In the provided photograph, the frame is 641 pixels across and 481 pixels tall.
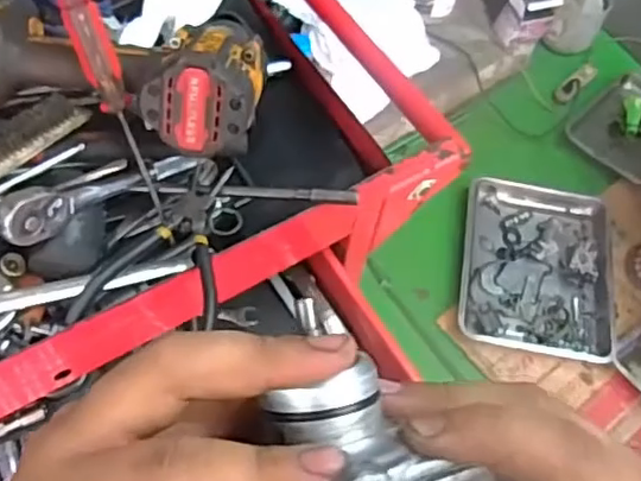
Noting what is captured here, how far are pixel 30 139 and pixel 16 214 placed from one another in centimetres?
7.2

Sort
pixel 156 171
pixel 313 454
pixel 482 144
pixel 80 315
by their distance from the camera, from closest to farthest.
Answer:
pixel 313 454, pixel 80 315, pixel 156 171, pixel 482 144

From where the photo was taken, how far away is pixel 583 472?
0.19 metres

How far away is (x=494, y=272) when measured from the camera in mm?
1638

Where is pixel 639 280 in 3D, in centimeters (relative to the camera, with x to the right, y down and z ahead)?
(75.6, 9.6, 167.0)

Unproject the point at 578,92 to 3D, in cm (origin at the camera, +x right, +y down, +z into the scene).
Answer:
(70.3, -40.5, 191.1)

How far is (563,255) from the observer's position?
1662 millimetres

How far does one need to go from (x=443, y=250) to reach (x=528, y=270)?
211mm

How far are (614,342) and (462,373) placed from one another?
336mm

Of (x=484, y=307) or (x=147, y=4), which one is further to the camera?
(x=484, y=307)

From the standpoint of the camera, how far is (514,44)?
72.96 inches

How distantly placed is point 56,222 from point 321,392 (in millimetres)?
340

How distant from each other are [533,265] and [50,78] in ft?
4.45

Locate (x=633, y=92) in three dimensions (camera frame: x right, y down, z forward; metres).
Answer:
(0.853, -0.405, 1.919)

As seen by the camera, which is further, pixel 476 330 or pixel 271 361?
pixel 476 330

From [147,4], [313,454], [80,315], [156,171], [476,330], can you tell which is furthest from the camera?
[476,330]

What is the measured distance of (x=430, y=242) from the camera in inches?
64.83

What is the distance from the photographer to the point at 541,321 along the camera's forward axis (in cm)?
159.0

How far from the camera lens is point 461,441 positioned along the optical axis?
19.7cm

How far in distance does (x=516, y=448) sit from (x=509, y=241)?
5.067 ft

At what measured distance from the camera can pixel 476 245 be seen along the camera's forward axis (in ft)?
5.50

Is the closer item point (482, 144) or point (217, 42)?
point (217, 42)

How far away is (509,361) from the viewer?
1543mm
